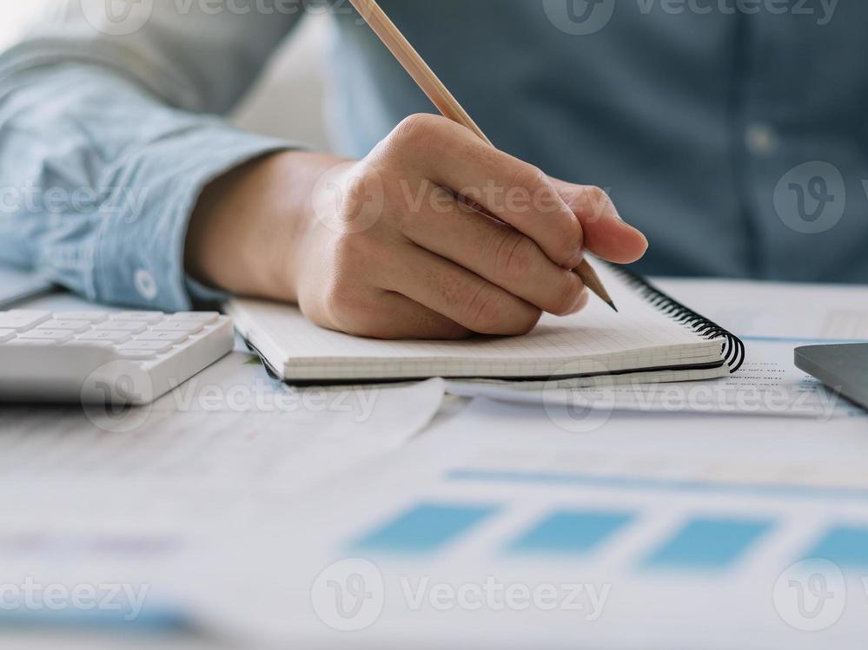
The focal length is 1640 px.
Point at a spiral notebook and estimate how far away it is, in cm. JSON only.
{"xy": [521, 358], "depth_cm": 51.4}
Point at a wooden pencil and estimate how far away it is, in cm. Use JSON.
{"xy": [391, 38], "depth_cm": 55.9}
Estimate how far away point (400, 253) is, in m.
0.535
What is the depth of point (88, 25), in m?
0.762
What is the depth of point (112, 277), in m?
0.651
